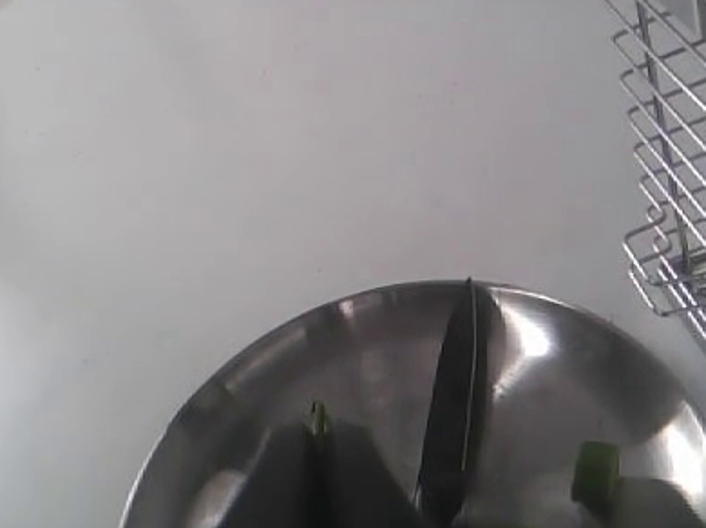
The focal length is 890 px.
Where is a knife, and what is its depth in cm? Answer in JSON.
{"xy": [455, 422], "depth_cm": 40.3}
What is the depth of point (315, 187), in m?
0.610
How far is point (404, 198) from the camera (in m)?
0.568
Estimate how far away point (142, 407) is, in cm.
49.8
